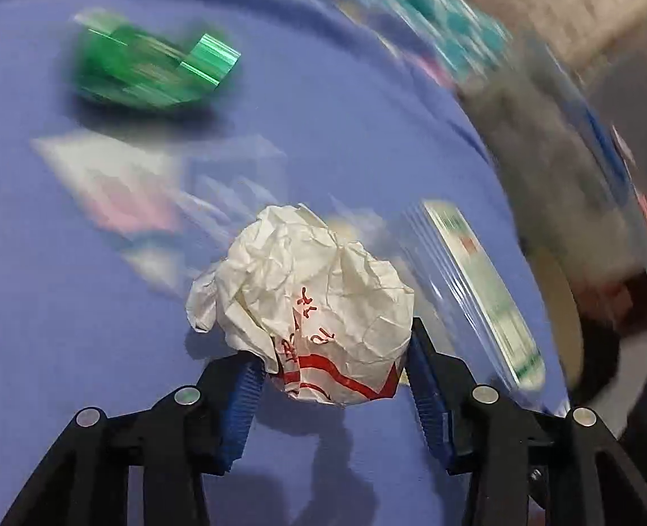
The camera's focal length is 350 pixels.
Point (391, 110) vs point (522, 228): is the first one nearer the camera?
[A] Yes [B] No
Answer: A
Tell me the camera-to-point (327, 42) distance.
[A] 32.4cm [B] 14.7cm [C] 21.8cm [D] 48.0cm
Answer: A
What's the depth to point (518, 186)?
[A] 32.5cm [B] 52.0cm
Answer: B
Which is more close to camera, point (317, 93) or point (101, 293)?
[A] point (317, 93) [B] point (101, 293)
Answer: B
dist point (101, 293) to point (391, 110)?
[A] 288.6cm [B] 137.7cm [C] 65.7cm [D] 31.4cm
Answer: D
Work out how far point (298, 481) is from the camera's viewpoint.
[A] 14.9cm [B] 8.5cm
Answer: A
